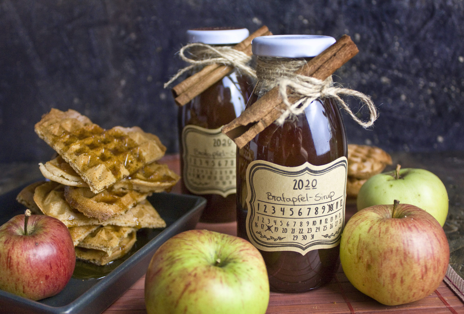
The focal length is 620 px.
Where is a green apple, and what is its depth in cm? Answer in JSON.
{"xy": [394, 253], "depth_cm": 33.2}
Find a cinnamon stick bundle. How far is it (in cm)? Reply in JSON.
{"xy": [275, 101], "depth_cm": 33.4}
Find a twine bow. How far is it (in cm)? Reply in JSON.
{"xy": [320, 92], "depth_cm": 33.9}
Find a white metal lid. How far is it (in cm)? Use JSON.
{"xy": [291, 45], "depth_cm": 32.4}
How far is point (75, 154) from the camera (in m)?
0.394
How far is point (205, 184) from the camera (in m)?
0.445
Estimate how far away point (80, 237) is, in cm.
38.2
